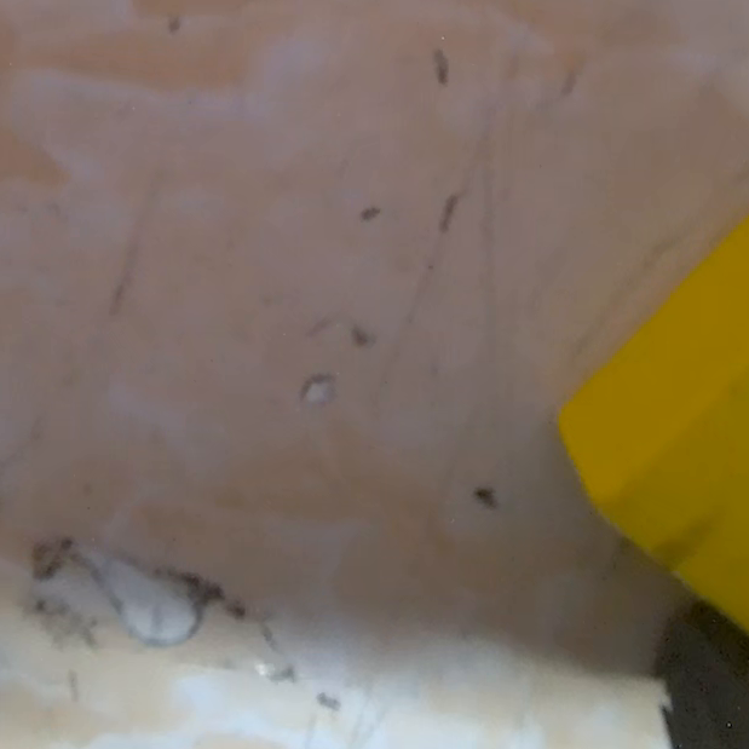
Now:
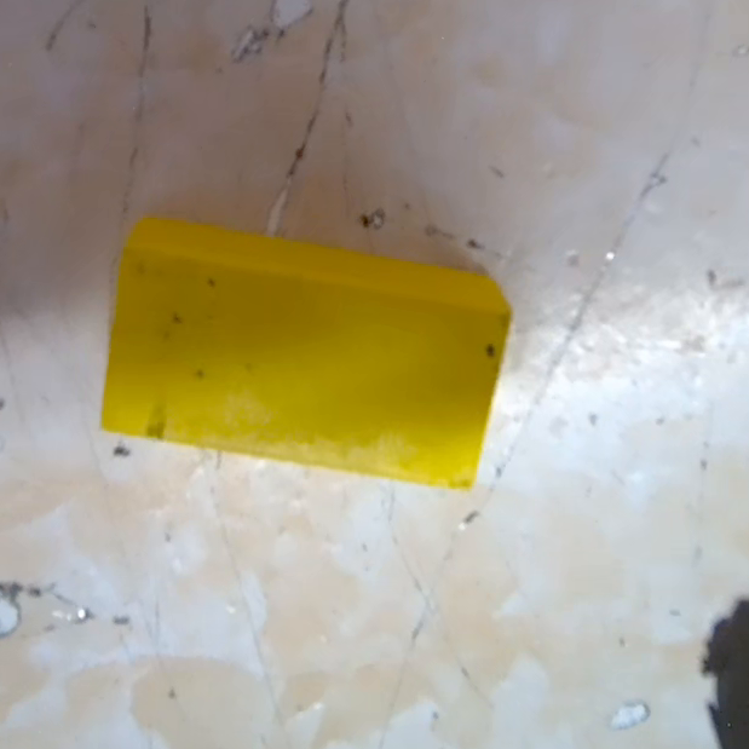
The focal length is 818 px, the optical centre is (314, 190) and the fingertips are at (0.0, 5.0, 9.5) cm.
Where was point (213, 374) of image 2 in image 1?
out of view
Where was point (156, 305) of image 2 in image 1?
out of view
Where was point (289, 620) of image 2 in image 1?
out of view
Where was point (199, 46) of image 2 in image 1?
out of view
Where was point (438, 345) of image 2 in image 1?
out of view
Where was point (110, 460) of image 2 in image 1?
[465, 499]
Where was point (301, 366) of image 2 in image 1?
out of view
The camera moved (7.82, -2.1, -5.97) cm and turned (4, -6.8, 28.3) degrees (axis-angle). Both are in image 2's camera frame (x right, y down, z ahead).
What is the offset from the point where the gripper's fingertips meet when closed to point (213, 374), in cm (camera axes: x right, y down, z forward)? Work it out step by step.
Same point in image 1: out of view, so can't triangulate
Depth by eye ≈ 12.6 cm
Right of the camera ≈ -1.6 cm
Down from the camera ≈ 2.6 cm
From the fingertips = (right, down, depth) − fingertips = (-1.6, 2.6, 12.6) − (0.0, 5.0, 9.5) = (-1.6, -2.4, 3.1) cm
If I closed now, would that point be between the fingertips? no
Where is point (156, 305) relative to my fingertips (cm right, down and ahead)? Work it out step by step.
Same point in image 1: out of view, so can't triangulate
Depth by eye ≈ 12.3 cm
Right of the camera = (x − centre x) × depth ÷ focal length = (156 − 314) × 12.3 ÷ 818 = -2.4 cm
Down from the camera = (y − centre y) × depth ÷ focal length = (305 − 190) × 12.3 ÷ 818 = 1.7 cm
From the fingertips = (right, down, depth) − fingertips = (-2.4, 1.7, 12.3) − (0.0, 5.0, 9.5) = (-2.4, -3.3, 2.8) cm
If I closed now, would that point be between the fingertips? no
